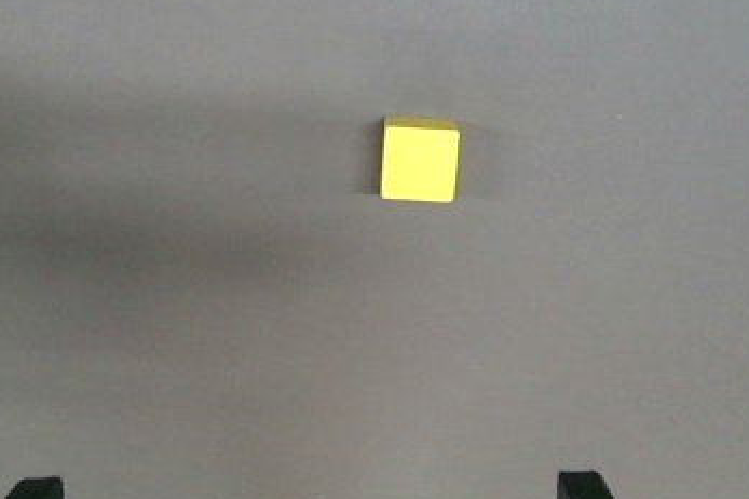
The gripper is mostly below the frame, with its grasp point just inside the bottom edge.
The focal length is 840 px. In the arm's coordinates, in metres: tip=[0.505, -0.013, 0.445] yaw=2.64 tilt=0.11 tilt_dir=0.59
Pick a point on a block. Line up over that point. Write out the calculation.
Block: pixel (421, 160)
Going straight down, the gripper lands at: (378, 134)
Offset right in the picture ≈ 0.031 m
Offset up in the picture ≈ -0.010 m
Picture right, in the arm's axes = (cos(yaw), sin(yaw)) = (cos(2.64), sin(2.64)) = (-0.877, 0.481)
Picture up, in the arm's axes = (-sin(yaw), cos(yaw)) = (-0.481, -0.877)
Move = offset right * picture right + offset up * picture up = 0.031 * (-0.877, 0.481) + (-0.010) * (-0.481, -0.877) = (-0.022, 0.024) m
New position = tip + move = (0.505, -0.013) + (-0.022, 0.024) = (0.483, 0.011) m
Length of the move = sqrt((-0.022)^2 + 0.024^2) = 0.033 m
Lined up to begin with (within 0.02 m)? 0.033 >= 0.02, so no
